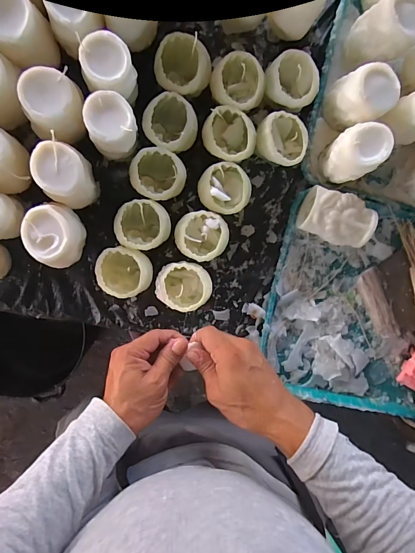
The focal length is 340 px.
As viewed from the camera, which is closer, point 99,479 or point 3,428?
point 99,479

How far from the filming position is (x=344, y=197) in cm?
51.2

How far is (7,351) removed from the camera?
0.847 meters

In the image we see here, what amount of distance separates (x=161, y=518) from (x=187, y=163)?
17.64 inches

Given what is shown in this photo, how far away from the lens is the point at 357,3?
0.526 m

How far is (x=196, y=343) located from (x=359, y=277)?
0.330 m

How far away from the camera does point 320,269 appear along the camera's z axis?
22.55 inches

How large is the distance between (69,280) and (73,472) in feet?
0.923

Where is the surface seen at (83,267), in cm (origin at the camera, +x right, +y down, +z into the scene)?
(-18.8, -1.4, 51.9)

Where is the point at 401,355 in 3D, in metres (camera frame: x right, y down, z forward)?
(0.340, 0.138, 0.601)

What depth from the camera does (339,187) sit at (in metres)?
0.543

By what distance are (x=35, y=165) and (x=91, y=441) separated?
1.041 feet

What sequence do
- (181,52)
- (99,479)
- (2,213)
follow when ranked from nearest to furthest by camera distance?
(99,479) → (2,213) → (181,52)

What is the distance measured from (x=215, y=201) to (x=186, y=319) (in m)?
0.194

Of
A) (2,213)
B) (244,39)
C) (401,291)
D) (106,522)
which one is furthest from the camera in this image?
(401,291)

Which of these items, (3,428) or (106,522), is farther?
(3,428)

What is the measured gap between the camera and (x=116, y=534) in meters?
0.261

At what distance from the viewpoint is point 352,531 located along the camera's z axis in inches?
12.86

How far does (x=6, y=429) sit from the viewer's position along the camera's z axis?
1.148 meters

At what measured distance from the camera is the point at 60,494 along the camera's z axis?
1.031ft

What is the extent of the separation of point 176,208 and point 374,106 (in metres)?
0.309

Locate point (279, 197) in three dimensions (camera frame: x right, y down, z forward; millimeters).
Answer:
(119, -130, 563)

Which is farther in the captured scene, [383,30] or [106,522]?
[383,30]
